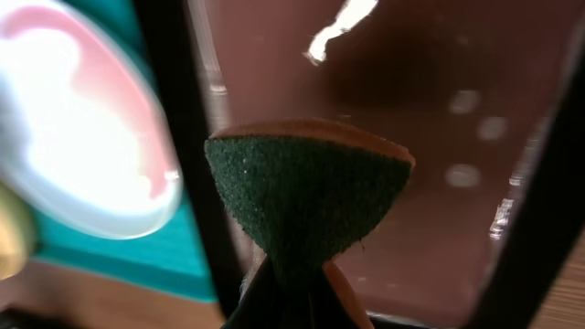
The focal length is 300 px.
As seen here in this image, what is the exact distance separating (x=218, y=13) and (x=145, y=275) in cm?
27.3

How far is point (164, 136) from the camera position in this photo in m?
0.207

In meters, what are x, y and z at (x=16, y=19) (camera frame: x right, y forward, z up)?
(-0.182, 0.196, 0.096)

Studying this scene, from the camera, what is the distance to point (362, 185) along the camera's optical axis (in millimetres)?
71

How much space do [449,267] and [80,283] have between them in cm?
41.8

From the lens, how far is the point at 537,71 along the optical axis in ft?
0.412

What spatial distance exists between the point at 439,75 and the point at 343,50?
0.152ft

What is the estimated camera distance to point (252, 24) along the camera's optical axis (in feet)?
0.494

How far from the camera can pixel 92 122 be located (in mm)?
222

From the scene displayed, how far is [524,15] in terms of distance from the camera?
0.385ft

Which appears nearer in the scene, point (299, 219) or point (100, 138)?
point (299, 219)

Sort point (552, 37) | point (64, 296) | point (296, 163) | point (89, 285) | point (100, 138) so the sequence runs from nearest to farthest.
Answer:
point (296, 163) < point (552, 37) < point (100, 138) < point (89, 285) < point (64, 296)

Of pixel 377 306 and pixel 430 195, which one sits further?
pixel 377 306

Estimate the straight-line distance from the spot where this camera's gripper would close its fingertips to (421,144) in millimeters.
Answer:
104

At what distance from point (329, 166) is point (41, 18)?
229 mm

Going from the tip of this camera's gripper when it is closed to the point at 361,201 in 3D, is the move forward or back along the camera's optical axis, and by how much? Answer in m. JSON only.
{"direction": "back", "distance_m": 0.022}

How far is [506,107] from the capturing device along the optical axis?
136 mm

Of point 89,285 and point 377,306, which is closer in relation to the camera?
point 377,306

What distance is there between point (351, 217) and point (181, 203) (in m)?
0.195

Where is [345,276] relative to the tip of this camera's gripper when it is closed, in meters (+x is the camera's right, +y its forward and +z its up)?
(0.043, 0.130, -0.051)

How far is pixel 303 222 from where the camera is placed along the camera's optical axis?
7.1cm

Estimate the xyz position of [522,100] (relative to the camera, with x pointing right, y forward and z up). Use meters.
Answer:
(0.105, 0.133, 0.028)

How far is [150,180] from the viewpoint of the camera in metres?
0.235

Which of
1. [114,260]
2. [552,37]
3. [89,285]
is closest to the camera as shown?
[552,37]

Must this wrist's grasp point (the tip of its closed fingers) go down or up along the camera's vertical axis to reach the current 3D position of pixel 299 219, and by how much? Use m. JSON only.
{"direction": "up", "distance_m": 0.021}

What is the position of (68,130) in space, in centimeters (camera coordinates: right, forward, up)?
(-17.8, 23.6, 2.7)

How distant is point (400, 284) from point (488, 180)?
3.97 inches
